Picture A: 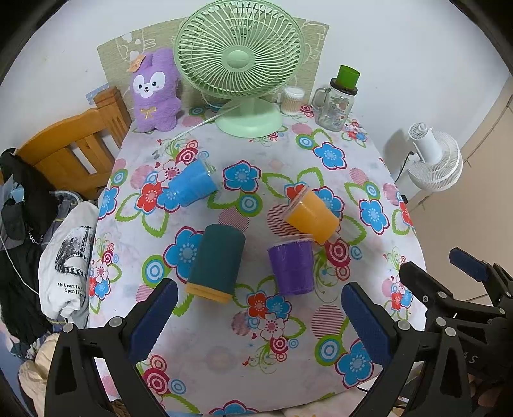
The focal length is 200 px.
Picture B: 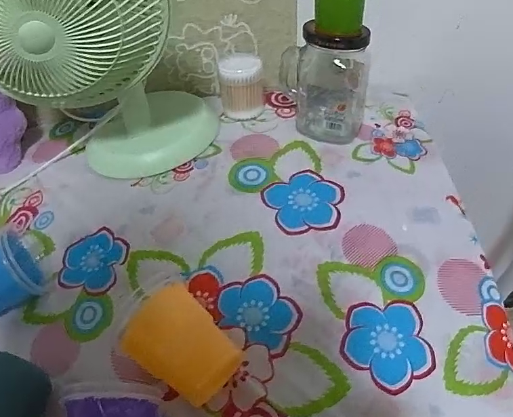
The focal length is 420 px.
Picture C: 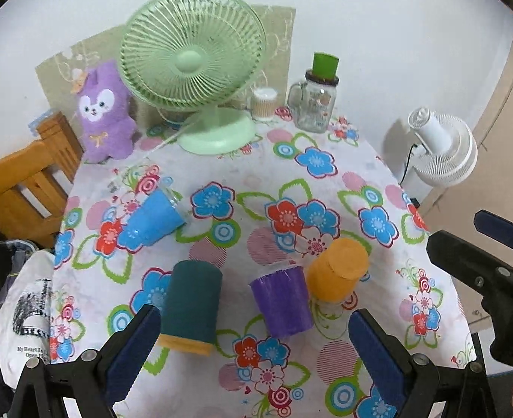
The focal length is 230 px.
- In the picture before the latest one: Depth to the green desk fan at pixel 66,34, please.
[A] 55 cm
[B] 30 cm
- [B] 30 cm
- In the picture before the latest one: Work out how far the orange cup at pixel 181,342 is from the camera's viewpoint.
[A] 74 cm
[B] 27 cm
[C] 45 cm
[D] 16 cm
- [B] 27 cm
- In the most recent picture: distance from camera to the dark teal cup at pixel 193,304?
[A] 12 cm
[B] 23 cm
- [B] 23 cm
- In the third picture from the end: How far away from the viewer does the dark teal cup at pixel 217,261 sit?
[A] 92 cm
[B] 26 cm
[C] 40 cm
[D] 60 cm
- [B] 26 cm
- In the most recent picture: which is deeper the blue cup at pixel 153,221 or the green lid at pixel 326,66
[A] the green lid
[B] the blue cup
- [A] the green lid
